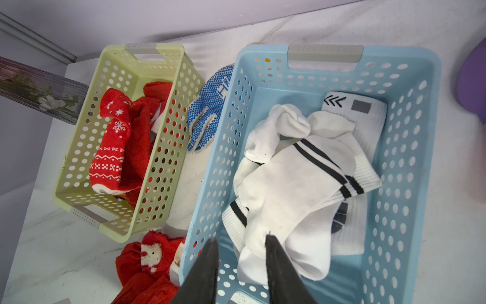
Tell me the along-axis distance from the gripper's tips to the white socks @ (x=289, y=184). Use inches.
Roughly 3.8 in
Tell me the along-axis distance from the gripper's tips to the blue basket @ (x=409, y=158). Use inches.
Roughly 3.3 in
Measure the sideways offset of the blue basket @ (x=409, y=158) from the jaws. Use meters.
Right: 0.166 m
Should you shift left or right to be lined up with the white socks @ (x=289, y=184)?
Right
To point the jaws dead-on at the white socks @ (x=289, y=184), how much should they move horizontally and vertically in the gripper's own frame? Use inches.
Right: 2.2 in, then down: 1.3 in
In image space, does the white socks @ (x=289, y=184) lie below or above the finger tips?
Above
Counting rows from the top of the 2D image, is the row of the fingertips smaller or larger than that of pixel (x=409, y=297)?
Smaller
